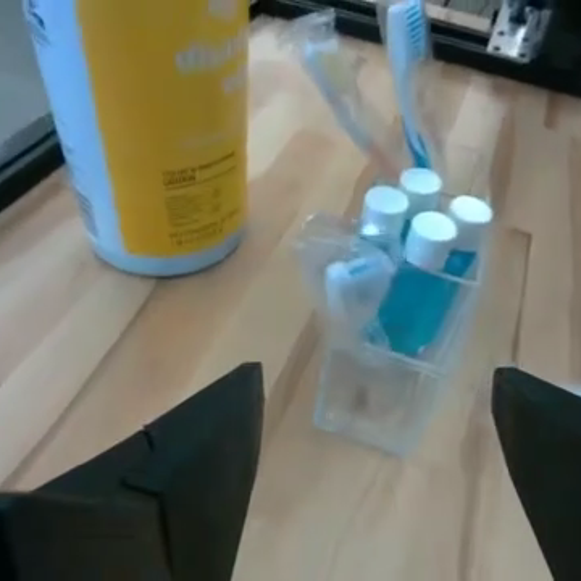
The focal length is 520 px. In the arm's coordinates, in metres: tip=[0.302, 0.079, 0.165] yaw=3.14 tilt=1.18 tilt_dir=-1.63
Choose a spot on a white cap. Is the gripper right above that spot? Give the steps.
White cap: at (433, 228)
Spot straight below the gripper: below the picture
Error right in the picture ≈ 0.047 m
Error up in the picture ≈ 0.141 m
Picture right, in the arm's axes = (cos(yaw), sin(yaw)) = (cos(3.14), sin(3.14)) = (-1.000, 0.002)
Picture up, in the arm's axes = (-sin(yaw), cos(yaw)) = (-0.002, -1.000)
Move = error right * picture right + error up * picture up = 0.047 * (-1.000, 0.002) + 0.141 * (-0.002, -1.000) = (-0.047, -0.141) m
Goal = tip + move = (0.302, 0.079) + (-0.047, -0.141) = (0.255, -0.062) m
Distance to move = sqrt((-0.047)^2 + (-0.141)^2) = 0.149 m
Lined up (within 0.02 m)? 0.149 >= 0.02, so no
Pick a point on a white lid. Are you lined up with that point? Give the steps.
White lid: at (418, 179)
Spot straight below the gripper: below the picture
Error right in the picture ≈ 0.043 m
Error up in the picture ≈ 0.176 m
Picture right, in the arm's axes = (cos(yaw), sin(yaw)) = (cos(3.14), sin(3.14)) = (-1.000, 0.002)
Picture up, in the arm's axes = (-sin(yaw), cos(yaw)) = (-0.002, -1.000)
Move = error right * picture right + error up * picture up = 0.043 * (-1.000, 0.002) + 0.176 * (-0.002, -1.000) = (-0.043, -0.176) m
Goal = tip + move = (0.302, 0.079) + (-0.043, -0.176) = (0.259, -0.097) m
Distance to move = sqrt((-0.043)^2 + (-0.176)^2) = 0.181 m
Lined up (within 0.02 m)? 0.181 >= 0.02, so no
